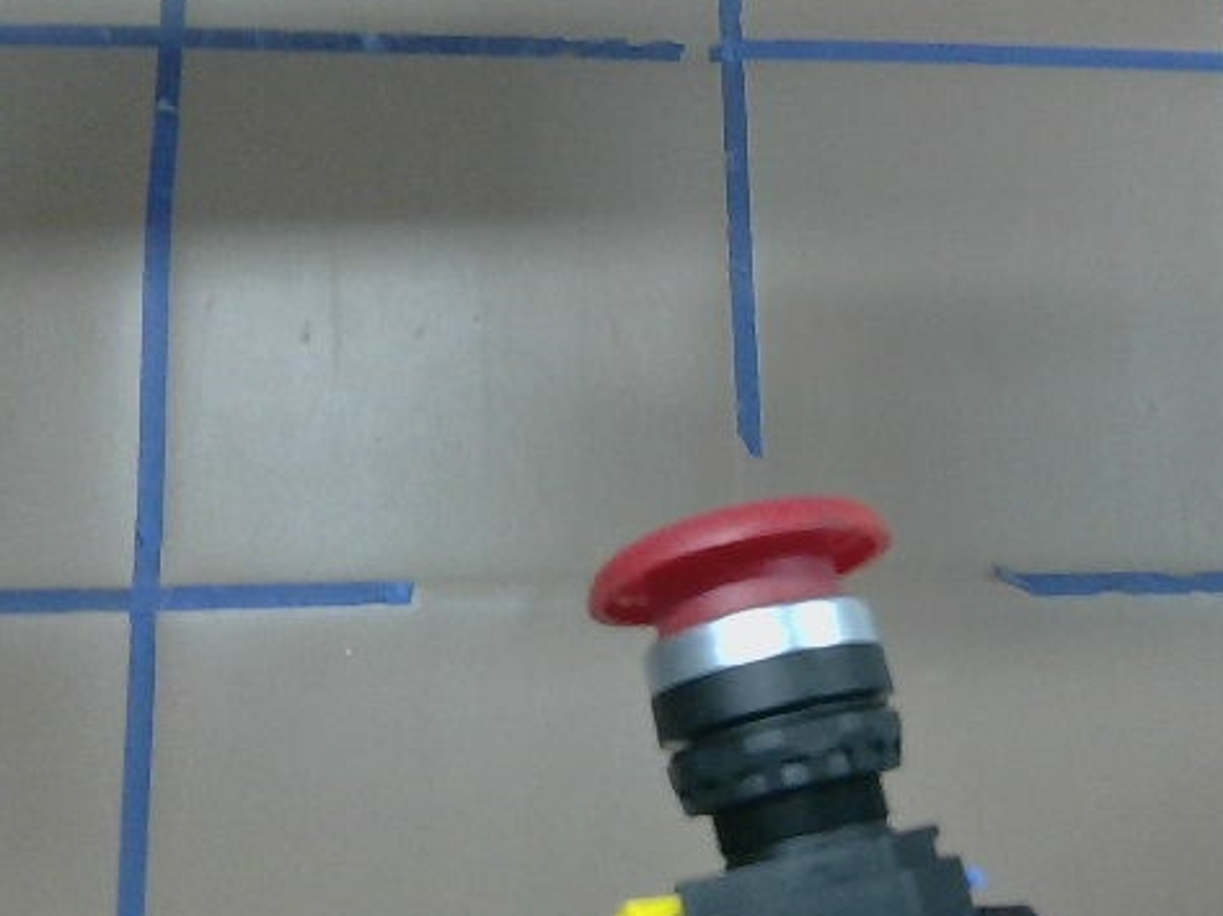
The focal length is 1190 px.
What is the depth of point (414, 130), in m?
0.509
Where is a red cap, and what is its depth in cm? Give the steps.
Location: (730, 560)
Opposite edges: (589, 597), (886, 526)
Size in pixels = √((886 - 589)² + (597 - 526)²) = 305 px
Physical size ≈ 4.2 cm
Depth = focal length × physical size / size in pixels = 1190 × 4.2 / 305 = 16.4 cm
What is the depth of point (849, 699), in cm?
15.1
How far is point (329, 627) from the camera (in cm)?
47.0
